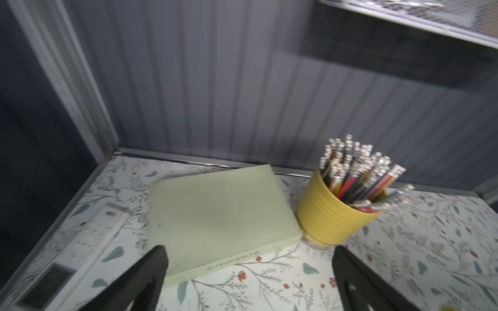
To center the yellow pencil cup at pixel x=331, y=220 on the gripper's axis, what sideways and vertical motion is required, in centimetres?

The gripper should go 13.4cm right and 13.0cm down.

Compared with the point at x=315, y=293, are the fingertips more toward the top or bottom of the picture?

The fingertips are nearer the top of the picture than the point at x=315, y=293.

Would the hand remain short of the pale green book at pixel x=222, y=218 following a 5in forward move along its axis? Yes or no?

Yes

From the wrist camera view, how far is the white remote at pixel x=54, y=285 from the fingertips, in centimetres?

33.8cm in a straight line.

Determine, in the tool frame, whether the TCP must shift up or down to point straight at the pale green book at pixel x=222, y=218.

Move the gripper down.

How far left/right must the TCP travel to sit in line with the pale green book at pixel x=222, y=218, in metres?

It's 0.050m left.

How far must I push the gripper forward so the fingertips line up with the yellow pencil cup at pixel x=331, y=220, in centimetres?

About 14.6cm along the axis.

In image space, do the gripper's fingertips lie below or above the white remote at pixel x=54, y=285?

In the image, the gripper's fingertips are above the white remote at pixel x=54, y=285.

